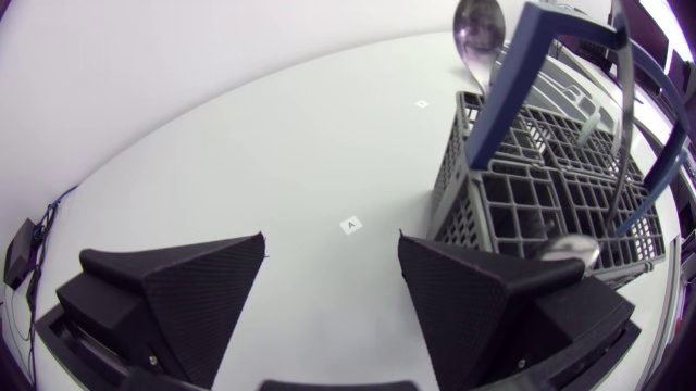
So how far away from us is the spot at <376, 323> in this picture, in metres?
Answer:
0.173 m.
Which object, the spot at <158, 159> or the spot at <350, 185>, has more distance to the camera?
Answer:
The spot at <158, 159>.
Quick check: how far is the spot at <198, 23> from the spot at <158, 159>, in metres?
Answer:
0.247 m.
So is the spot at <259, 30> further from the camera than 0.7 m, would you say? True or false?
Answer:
False.
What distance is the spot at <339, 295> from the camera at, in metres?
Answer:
0.191 m.
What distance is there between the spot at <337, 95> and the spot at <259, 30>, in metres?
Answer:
0.212 m.
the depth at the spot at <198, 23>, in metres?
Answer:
0.320 m.
